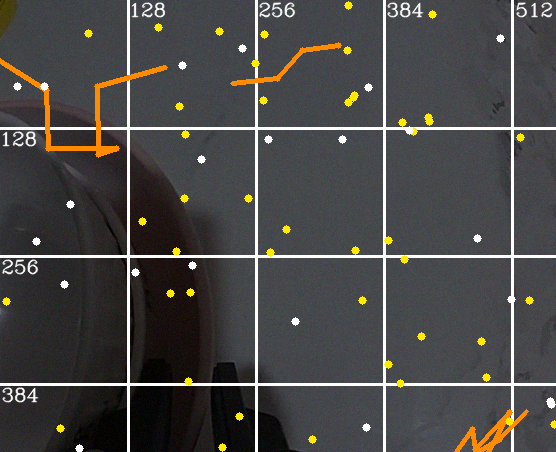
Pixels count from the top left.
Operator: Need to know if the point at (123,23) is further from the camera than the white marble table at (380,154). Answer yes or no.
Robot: Yes.
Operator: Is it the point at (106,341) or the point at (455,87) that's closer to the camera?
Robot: point at (106,341)
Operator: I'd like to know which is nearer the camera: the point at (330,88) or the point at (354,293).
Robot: point at (354,293)
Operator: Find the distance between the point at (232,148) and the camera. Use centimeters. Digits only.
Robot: 22.7
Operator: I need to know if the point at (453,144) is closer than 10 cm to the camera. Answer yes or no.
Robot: No.
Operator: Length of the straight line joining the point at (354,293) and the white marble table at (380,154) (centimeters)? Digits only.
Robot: 7.1
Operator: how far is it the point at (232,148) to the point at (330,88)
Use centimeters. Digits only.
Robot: 6.4
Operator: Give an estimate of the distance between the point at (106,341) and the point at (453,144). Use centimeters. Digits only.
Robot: 19.9
